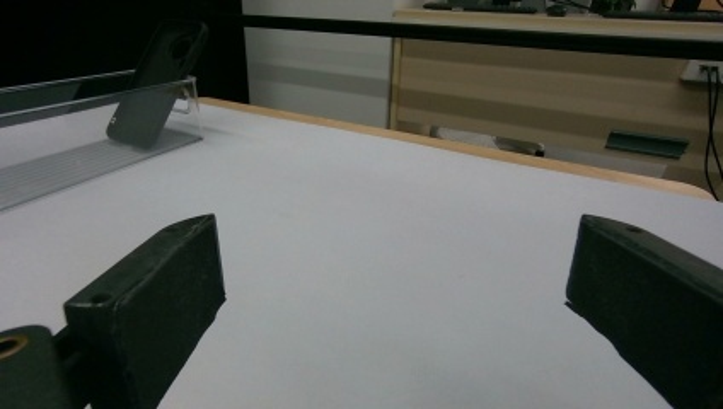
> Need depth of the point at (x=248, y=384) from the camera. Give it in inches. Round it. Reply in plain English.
7 inches or so.
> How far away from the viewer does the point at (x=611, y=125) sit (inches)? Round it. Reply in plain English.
The depth is 49 inches.
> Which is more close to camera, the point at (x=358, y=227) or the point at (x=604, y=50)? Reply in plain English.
The point at (x=358, y=227) is nearer the lens.
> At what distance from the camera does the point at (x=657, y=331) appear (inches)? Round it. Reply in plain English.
Close to 3 inches.
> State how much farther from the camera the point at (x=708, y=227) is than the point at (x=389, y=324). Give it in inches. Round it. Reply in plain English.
Roughly 4 inches.
